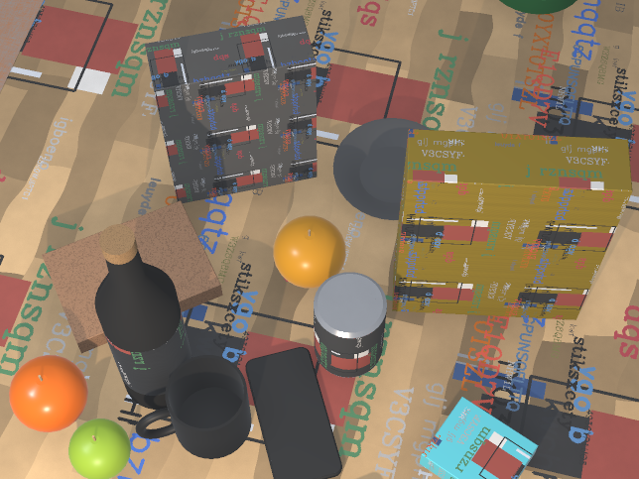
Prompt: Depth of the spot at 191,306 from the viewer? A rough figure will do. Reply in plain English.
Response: The distance from the camera to the spot at 191,306 is 1.3 m.

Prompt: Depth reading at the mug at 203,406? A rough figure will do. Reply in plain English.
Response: From the lens, the mug at 203,406 is about 1.2 m away.

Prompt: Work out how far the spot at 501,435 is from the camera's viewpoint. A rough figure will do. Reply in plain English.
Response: The spot at 501,435 has a depth from the camera of 1.2 m.

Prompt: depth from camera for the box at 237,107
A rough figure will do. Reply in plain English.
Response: The range from the camera to the box at 237,107 is 1.2 m.

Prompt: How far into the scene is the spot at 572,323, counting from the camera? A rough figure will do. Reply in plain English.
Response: Seen from the camera, the spot at 572,323 lies at a depth of 1.3 m.

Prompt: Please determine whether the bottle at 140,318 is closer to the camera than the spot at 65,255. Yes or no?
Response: yes

